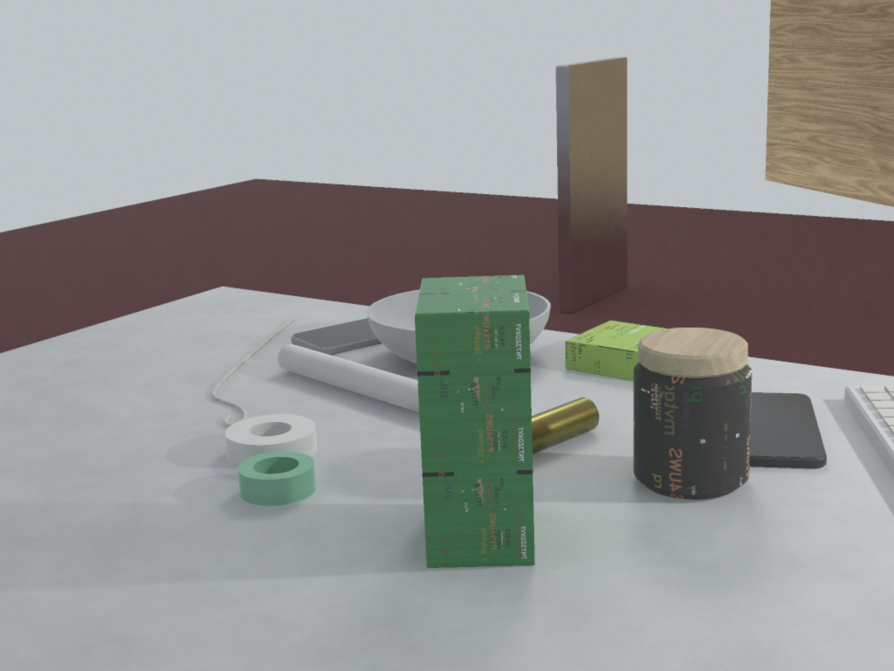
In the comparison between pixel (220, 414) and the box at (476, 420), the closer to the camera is the box at (476, 420).
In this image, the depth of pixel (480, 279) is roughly 30 inches.
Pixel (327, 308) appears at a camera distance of 53 inches.
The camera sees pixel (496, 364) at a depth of 28 inches.
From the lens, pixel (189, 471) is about 36 inches away.
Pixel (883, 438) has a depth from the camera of 34 inches.
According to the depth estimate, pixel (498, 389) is 28 inches from the camera.
